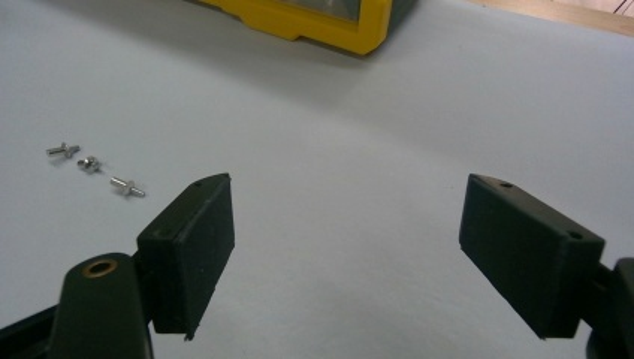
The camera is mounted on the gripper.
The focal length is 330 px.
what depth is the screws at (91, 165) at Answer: 0.194 m
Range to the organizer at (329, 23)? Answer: 0.250 m
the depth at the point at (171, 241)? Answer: 0.065 m
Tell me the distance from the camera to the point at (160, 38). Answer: 0.287 m
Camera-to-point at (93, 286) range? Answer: 0.058 m
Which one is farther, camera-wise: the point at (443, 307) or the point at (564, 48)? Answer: the point at (564, 48)
